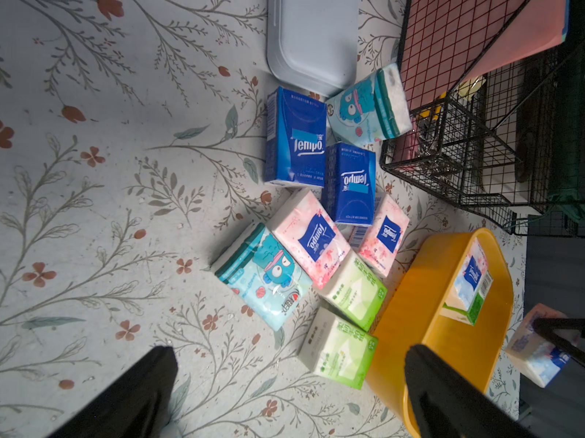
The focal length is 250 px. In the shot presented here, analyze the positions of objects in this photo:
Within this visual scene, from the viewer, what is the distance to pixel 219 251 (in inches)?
8.05

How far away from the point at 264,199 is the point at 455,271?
22.2 centimetres

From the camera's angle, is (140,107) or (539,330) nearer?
(140,107)

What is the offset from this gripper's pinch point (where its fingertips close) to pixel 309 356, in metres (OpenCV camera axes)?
(0.018, 0.073, 0.140)

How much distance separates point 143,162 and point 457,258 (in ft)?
1.076

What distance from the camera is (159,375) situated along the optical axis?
0.283 ft

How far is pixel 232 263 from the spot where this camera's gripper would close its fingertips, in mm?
100

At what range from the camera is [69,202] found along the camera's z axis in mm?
153

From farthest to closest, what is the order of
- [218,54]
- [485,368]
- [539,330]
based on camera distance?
[485,368]
[539,330]
[218,54]

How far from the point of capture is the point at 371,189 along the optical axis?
0.842 feet

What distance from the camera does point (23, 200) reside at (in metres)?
0.142

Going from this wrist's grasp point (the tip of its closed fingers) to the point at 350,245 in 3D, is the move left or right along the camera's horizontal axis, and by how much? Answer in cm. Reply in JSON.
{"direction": "right", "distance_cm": 6.5}

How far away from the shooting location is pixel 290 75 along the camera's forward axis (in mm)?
219

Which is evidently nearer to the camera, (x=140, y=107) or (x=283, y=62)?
(x=140, y=107)

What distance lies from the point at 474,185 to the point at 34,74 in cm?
53.0

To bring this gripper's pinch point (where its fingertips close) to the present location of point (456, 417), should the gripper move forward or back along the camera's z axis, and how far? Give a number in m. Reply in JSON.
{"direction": "back", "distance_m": 0.025}

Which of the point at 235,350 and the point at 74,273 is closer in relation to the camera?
the point at 74,273

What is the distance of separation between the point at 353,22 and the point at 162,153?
0.214 meters

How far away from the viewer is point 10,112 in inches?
5.45

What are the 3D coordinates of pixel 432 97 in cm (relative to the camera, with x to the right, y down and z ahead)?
(14.8, -12.1, 26.5)

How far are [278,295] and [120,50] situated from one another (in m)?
0.204

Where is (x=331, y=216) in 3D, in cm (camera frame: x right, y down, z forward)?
(3.7, -0.2, 23.9)

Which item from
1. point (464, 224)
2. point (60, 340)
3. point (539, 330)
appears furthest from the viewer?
point (464, 224)

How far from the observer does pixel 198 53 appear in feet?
0.633

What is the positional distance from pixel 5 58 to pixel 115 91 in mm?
53

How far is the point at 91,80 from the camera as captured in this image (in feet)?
0.518

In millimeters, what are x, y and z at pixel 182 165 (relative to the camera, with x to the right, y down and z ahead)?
(-86, -39, 188)
